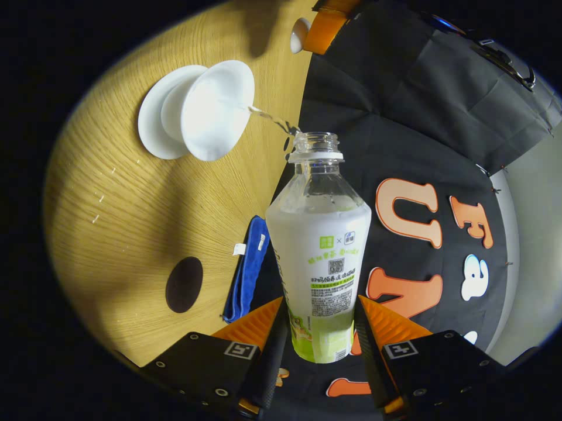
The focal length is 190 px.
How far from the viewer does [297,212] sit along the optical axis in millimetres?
82

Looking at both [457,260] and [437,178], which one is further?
[437,178]

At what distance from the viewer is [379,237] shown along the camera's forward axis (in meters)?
0.479

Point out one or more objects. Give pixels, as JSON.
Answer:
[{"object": "round dark coaster", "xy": [184, 285]}, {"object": "folded blue towel", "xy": [244, 272]}, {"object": "pale wooden table", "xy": [119, 204]}, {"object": "teacup lid", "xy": [296, 35]}, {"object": "white porcelain teacup", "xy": [216, 117]}, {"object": "white saucer", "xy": [151, 126]}]

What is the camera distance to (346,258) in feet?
0.271

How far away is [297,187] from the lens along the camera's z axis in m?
0.091

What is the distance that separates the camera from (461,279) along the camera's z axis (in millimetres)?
385

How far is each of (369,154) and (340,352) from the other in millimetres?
672

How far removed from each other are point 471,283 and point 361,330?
73.9cm

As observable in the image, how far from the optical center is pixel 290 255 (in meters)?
0.088

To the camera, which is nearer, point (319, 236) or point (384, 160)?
point (319, 236)

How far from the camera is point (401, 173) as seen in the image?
581 millimetres

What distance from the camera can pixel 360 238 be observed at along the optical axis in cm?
8.2

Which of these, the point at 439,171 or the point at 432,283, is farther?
the point at 439,171

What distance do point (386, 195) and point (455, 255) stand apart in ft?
1.214

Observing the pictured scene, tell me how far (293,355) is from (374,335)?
469 millimetres

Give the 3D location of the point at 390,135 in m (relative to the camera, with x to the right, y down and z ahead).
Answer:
(0.413, -0.345, 0.591)

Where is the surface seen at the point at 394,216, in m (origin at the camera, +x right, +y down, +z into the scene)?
(0.353, 0.019, 0.510)
